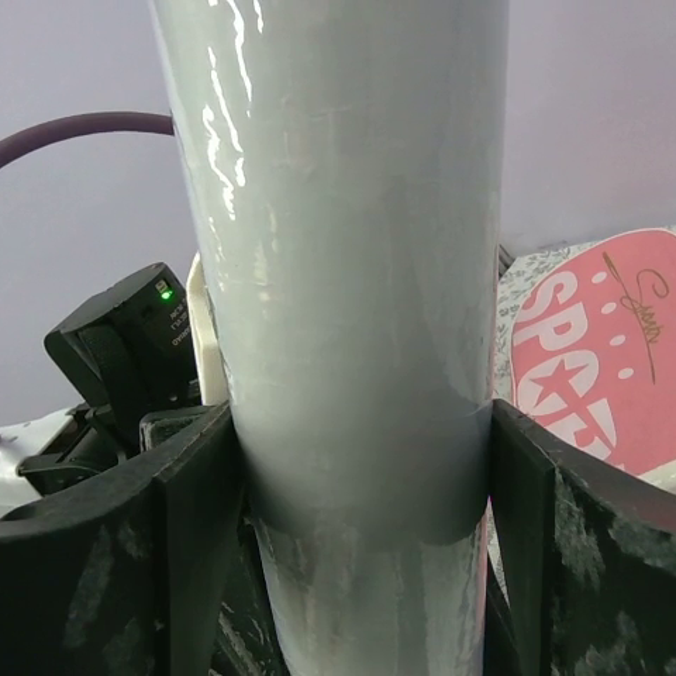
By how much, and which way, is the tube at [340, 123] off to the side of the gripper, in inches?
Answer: Left by 0.1 inches.
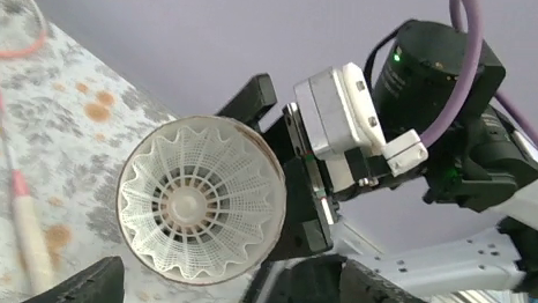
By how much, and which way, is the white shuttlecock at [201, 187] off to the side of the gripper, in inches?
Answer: Left by 0.5 inches.
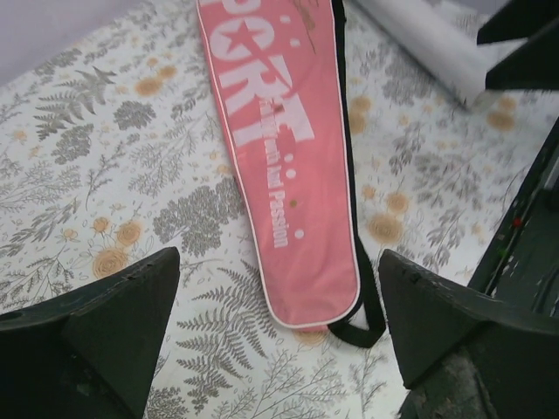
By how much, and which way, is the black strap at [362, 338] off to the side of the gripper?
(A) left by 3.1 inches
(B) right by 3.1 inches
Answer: B
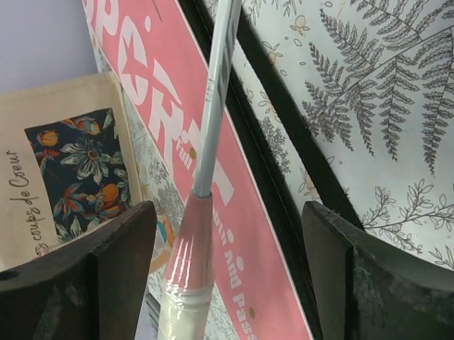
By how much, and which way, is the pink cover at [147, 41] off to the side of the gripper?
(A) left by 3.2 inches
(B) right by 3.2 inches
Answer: A
